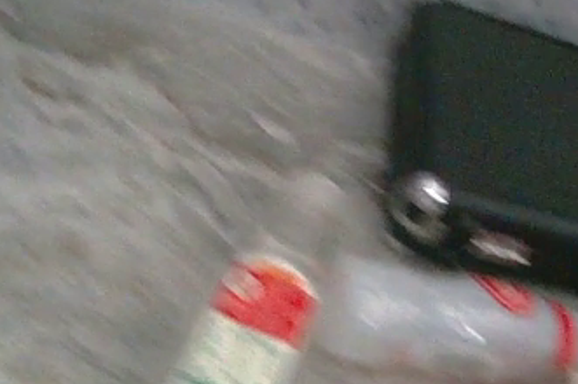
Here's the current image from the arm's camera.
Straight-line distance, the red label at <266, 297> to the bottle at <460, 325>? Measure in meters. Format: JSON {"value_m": 0.109}
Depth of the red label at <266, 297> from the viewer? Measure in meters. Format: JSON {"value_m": 0.317}
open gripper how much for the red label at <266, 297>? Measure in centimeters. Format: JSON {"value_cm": 4.4}
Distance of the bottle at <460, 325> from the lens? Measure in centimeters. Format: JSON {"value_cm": 36.3}
